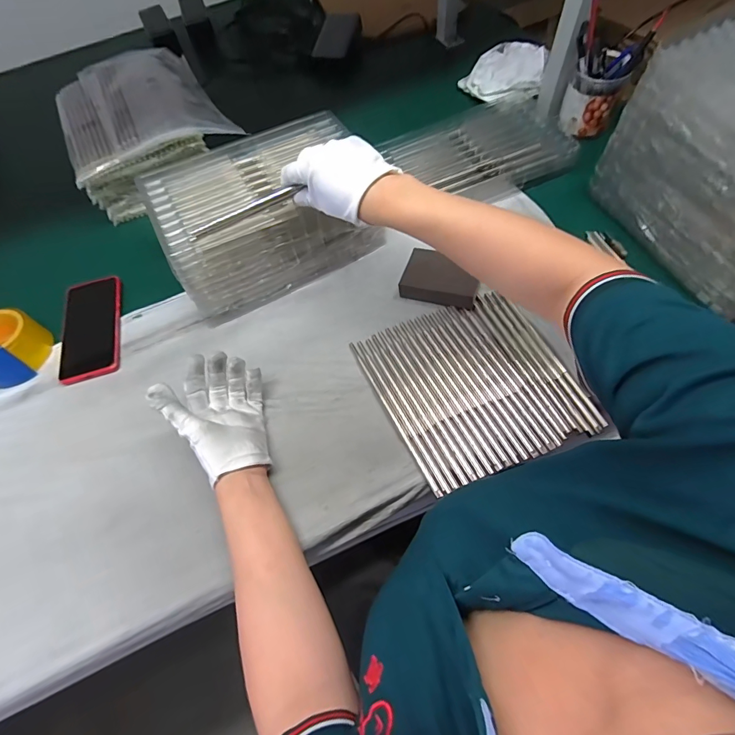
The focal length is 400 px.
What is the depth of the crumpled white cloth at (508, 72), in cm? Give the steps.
Edges: (457, 83), (543, 73)
Actual size parallel to the image plane ≈ 15.0 cm
Size in the image = √((543 − 457)² + (83 − 73)²) = 87 px
Distance from the camera = focal length × actual size / size in the image = 400 × 15.0 / 87 = 69.0 cm
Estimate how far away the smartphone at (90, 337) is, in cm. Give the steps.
Edges: (91, 281), (88, 379)
Actual size parallel to the image plane ≈ 13.8 cm
Size in the image = √((91 − 88)² + (379 − 281)²) = 98 px
Distance from the camera = focal length × actual size / size in the image = 400 × 13.8 / 98 = 56.3 cm
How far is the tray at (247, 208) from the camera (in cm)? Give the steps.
Edges: (146, 210), (348, 133)
Actual size parallel to the image plane ≈ 29.4 cm
Size in the image = √((348 − 146)² + (210 − 133)²) = 216 px
Distance from the camera = focal length × actual size / size in the image = 400 × 29.4 / 216 = 54.4 cm
